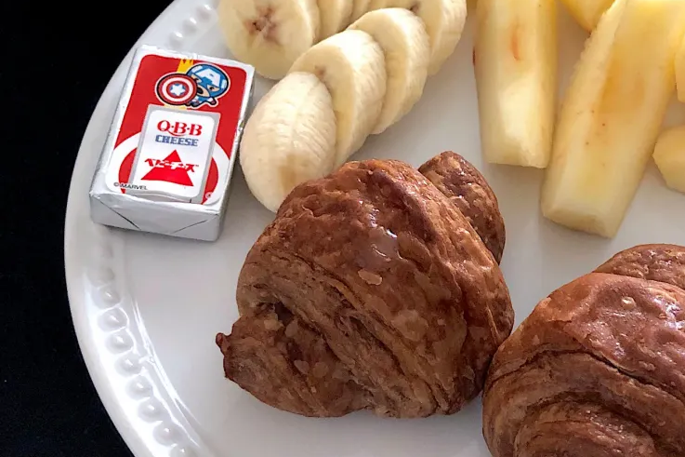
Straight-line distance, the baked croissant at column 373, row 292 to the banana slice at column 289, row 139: 5 cm.
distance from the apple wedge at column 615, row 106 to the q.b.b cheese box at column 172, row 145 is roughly 9 cm
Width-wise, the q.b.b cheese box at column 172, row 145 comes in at 3 cm.
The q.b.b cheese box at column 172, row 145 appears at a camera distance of 29 cm.
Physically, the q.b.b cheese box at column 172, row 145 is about 4 cm in length.
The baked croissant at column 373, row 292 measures 6 cm across.
